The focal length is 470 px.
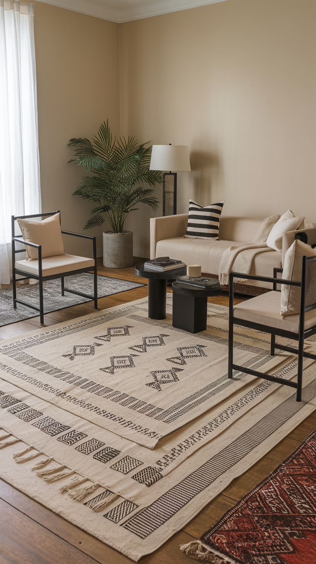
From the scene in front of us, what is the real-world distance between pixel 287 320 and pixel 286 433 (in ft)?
2.02

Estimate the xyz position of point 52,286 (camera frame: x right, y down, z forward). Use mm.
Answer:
(-1156, 54, 5145)

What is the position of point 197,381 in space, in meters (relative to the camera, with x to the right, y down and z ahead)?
(0.24, 0.60, 2.84)

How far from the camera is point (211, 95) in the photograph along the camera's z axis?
18.4 feet

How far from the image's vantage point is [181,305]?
12.3ft

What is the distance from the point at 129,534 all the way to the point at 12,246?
3.05 metres

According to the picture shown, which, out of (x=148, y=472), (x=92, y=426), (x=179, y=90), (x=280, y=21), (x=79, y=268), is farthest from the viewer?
(x=179, y=90)

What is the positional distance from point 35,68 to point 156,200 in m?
2.14

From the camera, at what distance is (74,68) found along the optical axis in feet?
19.2

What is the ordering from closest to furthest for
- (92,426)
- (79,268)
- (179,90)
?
(92,426) < (79,268) < (179,90)

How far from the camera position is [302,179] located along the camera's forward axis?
504 cm

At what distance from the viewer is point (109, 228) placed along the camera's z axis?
6.84 meters

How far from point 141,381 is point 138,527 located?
1174mm

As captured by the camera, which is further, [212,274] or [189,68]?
[189,68]

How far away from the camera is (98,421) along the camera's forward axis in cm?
240

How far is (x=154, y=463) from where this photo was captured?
2.06 m

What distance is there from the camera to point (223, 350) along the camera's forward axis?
333 cm

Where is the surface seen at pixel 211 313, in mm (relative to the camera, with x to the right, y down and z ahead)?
(476, 279, 4211)

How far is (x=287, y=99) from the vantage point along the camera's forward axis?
16.4ft

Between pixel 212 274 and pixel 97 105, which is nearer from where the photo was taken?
pixel 212 274

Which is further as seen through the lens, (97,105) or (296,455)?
(97,105)

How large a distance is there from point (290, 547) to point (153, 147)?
4660mm

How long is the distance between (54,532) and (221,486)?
674 mm
